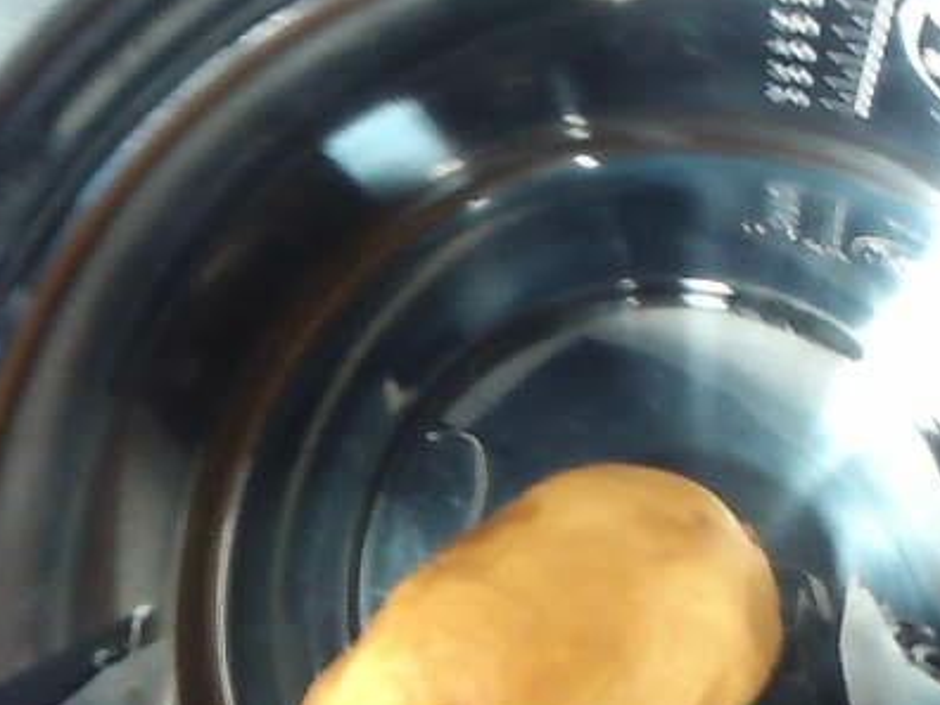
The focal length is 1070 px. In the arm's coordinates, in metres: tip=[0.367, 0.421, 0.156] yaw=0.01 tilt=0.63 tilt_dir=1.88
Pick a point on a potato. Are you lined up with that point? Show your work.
Potato: pixel (544, 672)
Going straight down, the gripper lands at: (549, 644)
Offset right in the image ≈ -0.001 m
Offset up in the image ≈ -0.004 m
Image right, in the arm's axes = (cos(yaw), sin(yaw)) = (cos(0.01), sin(0.01)) = (1.000, 0.010)
Image up, in the arm's axes = (-sin(yaw), cos(yaw)) = (-0.010, 1.000)
Move = offset right × image right + offset up × image up = -0.001 × (1.000, 0.010) + (-0.004) × (-0.010, 1.000) = (-0.001, -0.004) m
Goal = tip + move = (0.367, 0.421) + (-0.001, -0.004) = (0.366, 0.417) m
Distance to move = √((-0.001)² + (-0.004)²) = 0.004 m
Lined up (within 0.02 m)? 0.004 < 0.02, so yes
